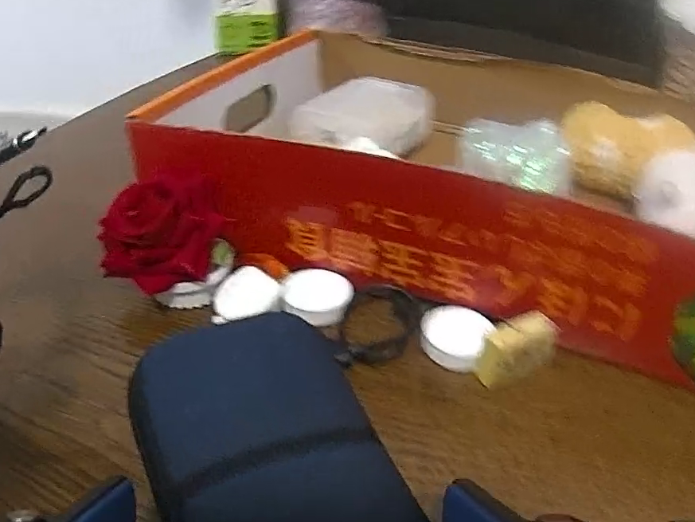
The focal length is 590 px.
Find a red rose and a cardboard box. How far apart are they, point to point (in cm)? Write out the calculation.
Red rose: at (159, 229), depth ≈ 24.2 cm
Cardboard box: at (646, 298), depth ≈ 20.4 cm
Gap in the image plane ≈ 19.8 cm
Depth gap = 24.2 - 20.4 = 3.8 cm
Distance = √(gap in the image plane² + depth gap²) = √(19.8² + 3.8²) = 20.2 cm
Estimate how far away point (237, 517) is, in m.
0.155
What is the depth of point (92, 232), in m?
0.331
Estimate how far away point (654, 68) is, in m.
0.425
